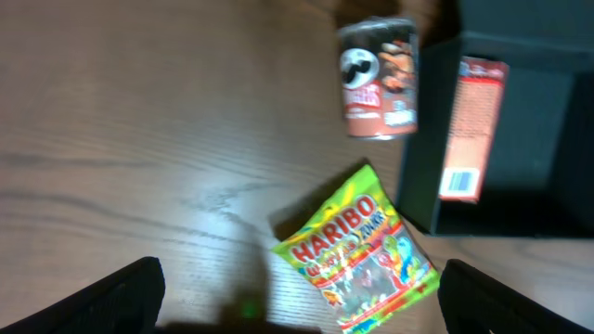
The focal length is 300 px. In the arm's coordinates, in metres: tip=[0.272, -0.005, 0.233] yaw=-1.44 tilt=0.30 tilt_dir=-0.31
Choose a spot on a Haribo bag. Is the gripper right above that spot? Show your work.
Haribo bag: pixel (357, 255)
Where the gripper would land: (269, 157)
Offset right in the image ~ 0.098 m
Offset up in the image ~ -0.109 m
Image right, in the arm's axes = (cos(yaw), sin(yaw)) = (cos(-1.44), sin(-1.44)) = (0.130, -0.991)
Image up, in the arm's axes = (-sin(yaw), cos(yaw)) = (0.991, 0.130)
Move = offset right * image right + offset up * image up = 0.098 * (0.130, -0.991) + (-0.109) * (0.991, 0.130) = (-0.095, -0.111) m
Target = tip + move = (0.272, -0.005) + (-0.095, -0.111) = (0.177, -0.116) m
Distance to move = sqrt((-0.095)**2 + (-0.111)**2) = 0.146 m
Lined up (within 0.02 m)? 0.146 >= 0.02, so no
